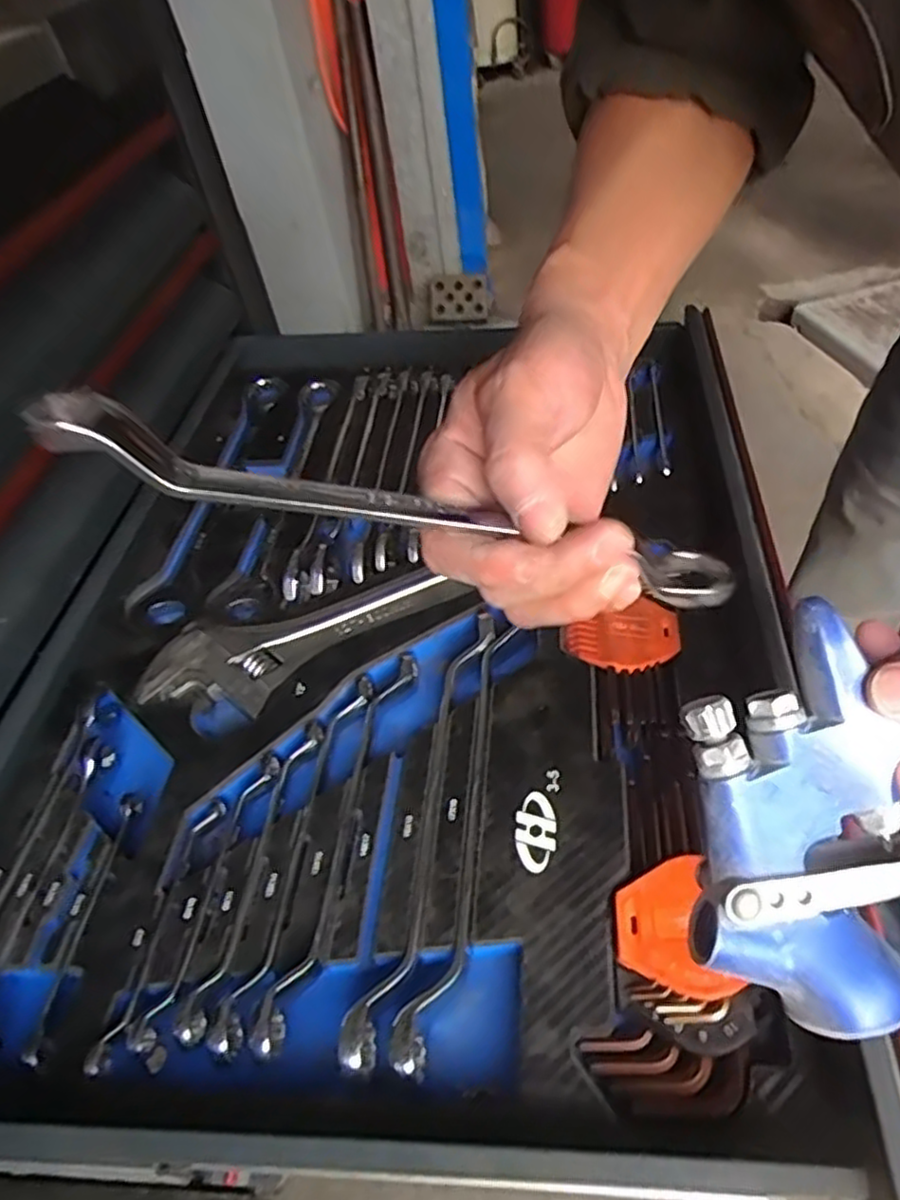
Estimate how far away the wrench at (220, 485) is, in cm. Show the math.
Edge pixels: (22, 414), (725, 602)
Actual span parallel to the image plane ≈ 24.6 cm
Span in pixels = √((725 − 22)² + (602 − 414)²) = 728 px
Focal length ≈ 700 px
Depth = focal length × actual span / span in pixels = 700 × 24.6 / 728 = 23.7 cm
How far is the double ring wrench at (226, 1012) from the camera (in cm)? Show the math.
Edge pixels: (373, 684), (224, 1059)
Actual span parallel to the image plane ≈ 20.4 cm
Span in pixels = √((373 − 224)² + (1059 − 684)²) = 404 px
Depth = focal length × actual span / span in pixels = 700 × 20.4 / 404 = 35.3 cm
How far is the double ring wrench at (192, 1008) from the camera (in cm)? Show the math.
Edge pixels: (320, 727), (186, 1045)
Actual span parallel to the image plane ≈ 17.0 cm
Span in pixels = √((320 − 186)² + (1045 − 727)²) = 345 px
Depth = focal length × actual span / span in pixels = 700 × 17.0 / 345 = 34.5 cm
